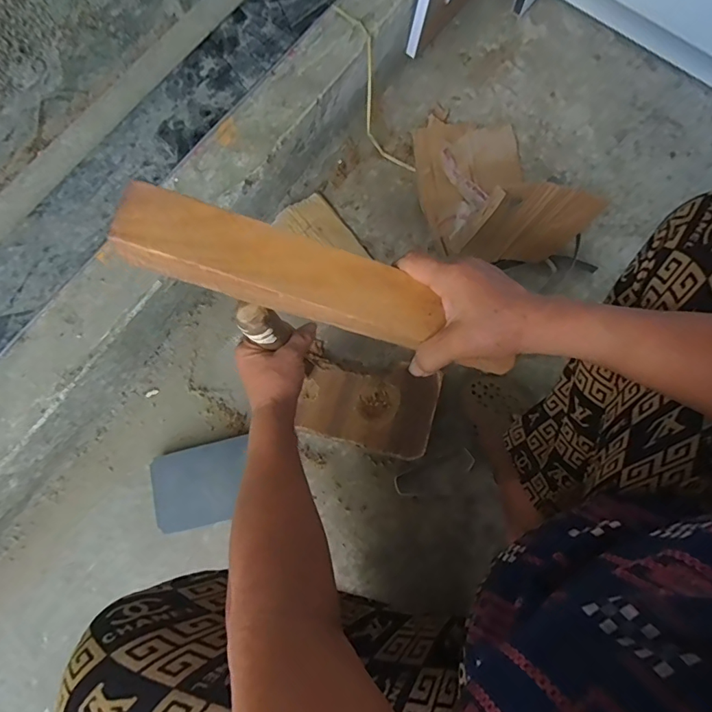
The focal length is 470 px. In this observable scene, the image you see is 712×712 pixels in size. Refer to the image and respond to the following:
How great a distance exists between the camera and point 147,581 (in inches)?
23.63

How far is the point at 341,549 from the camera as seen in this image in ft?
1.987

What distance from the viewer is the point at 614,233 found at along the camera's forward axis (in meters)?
0.709

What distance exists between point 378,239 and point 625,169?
0.406m

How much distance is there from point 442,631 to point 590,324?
25.8 cm

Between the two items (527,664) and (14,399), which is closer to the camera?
(527,664)

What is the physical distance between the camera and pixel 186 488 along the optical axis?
1.927 ft

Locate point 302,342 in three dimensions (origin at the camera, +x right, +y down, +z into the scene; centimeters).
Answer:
(-5.4, -1.4, 47.5)

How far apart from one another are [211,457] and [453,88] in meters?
0.681

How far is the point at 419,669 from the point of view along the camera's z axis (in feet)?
1.088

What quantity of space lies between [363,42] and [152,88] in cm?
28.5

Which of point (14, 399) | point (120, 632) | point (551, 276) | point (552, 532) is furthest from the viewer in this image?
point (551, 276)

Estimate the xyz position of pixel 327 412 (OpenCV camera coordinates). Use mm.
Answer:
(-38, 75, 620)

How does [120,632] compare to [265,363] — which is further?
[265,363]

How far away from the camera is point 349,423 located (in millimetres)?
621

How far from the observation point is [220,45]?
0.623 metres

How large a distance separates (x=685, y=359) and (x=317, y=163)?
1.900 feet

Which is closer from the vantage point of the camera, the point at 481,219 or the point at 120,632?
the point at 120,632

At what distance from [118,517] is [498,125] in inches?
31.70

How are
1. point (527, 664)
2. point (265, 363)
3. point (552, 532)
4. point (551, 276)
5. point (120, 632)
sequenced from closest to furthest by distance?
point (527, 664)
point (120, 632)
point (552, 532)
point (265, 363)
point (551, 276)

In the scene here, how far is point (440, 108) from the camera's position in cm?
74.5

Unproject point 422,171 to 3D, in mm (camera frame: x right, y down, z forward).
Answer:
(103, -282, 720)

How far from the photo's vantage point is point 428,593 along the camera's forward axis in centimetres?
59.0
